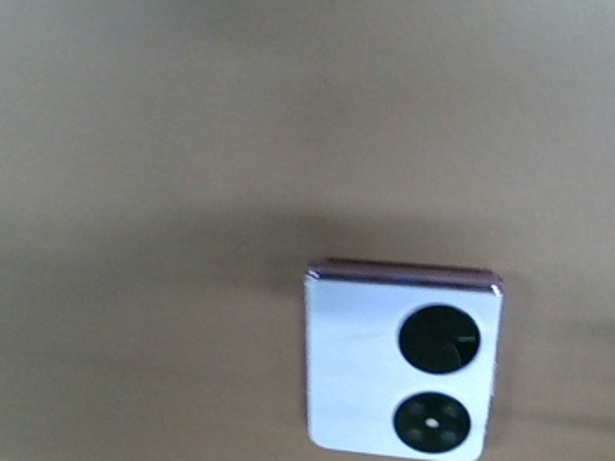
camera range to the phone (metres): 0.275
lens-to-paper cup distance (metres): not in the image
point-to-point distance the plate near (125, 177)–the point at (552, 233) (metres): not in the image
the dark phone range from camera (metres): can't see any dark phone
